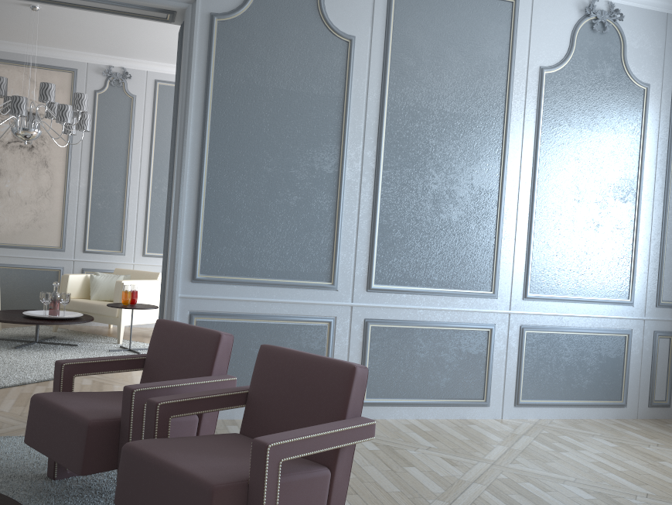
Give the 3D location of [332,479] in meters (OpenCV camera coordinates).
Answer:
(-0.01, 0.68, 2.05)

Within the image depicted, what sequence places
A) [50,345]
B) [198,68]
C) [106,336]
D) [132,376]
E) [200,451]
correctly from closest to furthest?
1. [200,451]
2. [198,68]
3. [132,376]
4. [50,345]
5. [106,336]

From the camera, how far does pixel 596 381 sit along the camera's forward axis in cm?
446

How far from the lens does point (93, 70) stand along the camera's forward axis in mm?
6885

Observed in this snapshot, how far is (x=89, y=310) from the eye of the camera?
6.05 m

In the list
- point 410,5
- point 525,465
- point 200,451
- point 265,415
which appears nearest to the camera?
point 200,451

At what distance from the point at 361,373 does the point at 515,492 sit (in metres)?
1.24

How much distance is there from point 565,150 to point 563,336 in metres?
1.17

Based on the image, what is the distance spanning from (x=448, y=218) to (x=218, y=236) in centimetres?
138

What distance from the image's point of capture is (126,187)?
701 centimetres

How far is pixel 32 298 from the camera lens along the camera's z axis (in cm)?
677

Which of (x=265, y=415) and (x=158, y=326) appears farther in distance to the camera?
(x=158, y=326)

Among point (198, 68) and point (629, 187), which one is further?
point (629, 187)

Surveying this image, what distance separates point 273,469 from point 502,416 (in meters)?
2.79

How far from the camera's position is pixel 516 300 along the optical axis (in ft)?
14.0

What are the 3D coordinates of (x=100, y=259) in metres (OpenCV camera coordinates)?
(-2.41, 0.07, 6.96)

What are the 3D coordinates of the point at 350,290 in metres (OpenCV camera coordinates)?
(0.08, 0.22, 3.94)

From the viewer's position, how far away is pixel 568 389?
440 cm

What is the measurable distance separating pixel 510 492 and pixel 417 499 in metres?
0.45

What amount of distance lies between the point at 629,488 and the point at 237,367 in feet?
6.59

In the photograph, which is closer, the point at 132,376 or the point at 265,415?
the point at 265,415

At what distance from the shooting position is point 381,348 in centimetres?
400

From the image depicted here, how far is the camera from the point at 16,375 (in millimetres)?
4358
